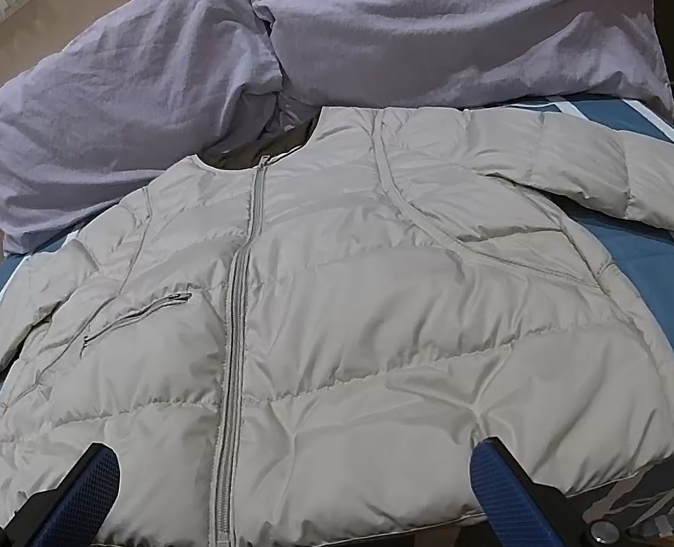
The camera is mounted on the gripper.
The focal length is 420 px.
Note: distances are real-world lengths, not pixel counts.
Question: Straight-line distance, the spot at (27, 160) to the spot at (129, 338)?
Answer: I'd say 508 millimetres.

Question: Give the depth of the spot at (633, 213) relative to the camera.
Answer: Depth: 310 millimetres.

Question: Please determine how far apart the spot at (1, 478) and the spot at (25, 113) are.
Answer: Around 583 millimetres, point to point.

Question: the spot at (25, 113) or the spot at (129, 338) nearer to camera
Answer: That's the spot at (129, 338).

Question: So which is further, the spot at (80, 419) or the spot at (465, 453)?
Answer: I think the spot at (80, 419).

Question: How much farther away does the spot at (27, 160) sit than the spot at (1, 478)?
Answer: The spot at (27, 160) is 325 millimetres farther back.

